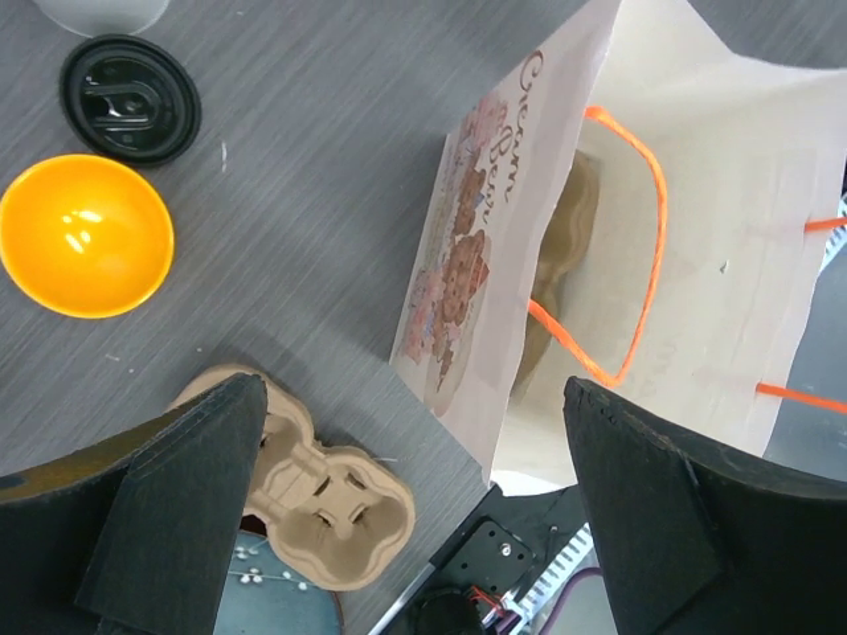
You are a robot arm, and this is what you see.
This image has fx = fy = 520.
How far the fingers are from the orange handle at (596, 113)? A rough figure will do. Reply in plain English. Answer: The orange handle at (596, 113) is located 13 centimetres from the end effector's fingertips.
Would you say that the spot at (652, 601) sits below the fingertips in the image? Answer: Yes.
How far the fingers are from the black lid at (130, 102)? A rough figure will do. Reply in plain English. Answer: The black lid at (130, 102) is located 34 centimetres from the end effector's fingertips.
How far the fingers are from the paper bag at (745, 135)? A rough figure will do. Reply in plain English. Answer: The paper bag at (745, 135) is located 23 centimetres from the end effector's fingertips.
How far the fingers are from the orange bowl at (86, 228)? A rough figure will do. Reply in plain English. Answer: The orange bowl at (86, 228) is located 35 centimetres from the end effector's fingertips.
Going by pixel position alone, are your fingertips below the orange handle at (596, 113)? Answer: Yes.
